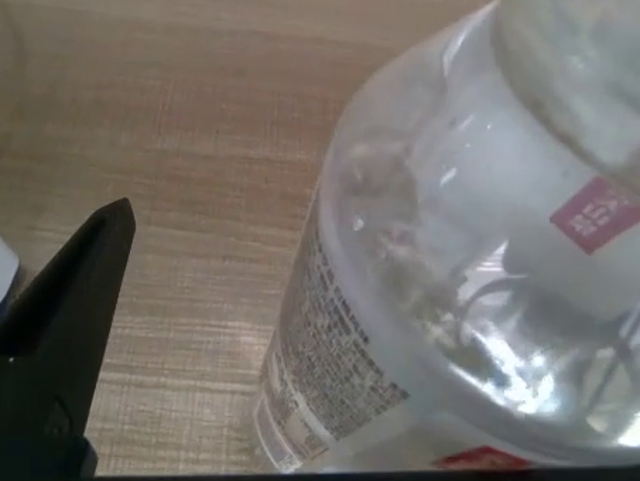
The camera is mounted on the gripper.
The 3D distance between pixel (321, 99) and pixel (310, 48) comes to 1.8 inches.
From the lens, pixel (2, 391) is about 2.5 inches away.
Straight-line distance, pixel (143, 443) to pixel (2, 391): 4.7 inches.
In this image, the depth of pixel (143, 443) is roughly 6.6 inches.
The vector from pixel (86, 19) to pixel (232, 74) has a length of 4.0 inches.
